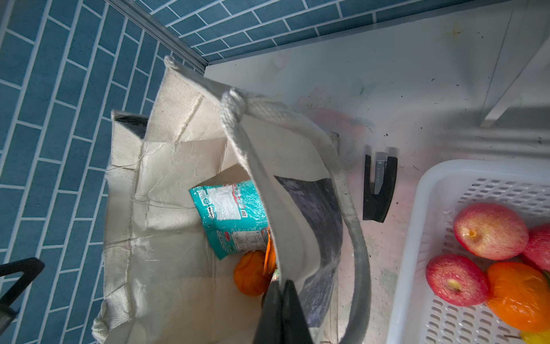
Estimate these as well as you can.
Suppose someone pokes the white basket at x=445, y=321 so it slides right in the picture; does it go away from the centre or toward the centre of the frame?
away from the centre
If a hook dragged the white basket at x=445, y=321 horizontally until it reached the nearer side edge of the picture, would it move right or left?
right
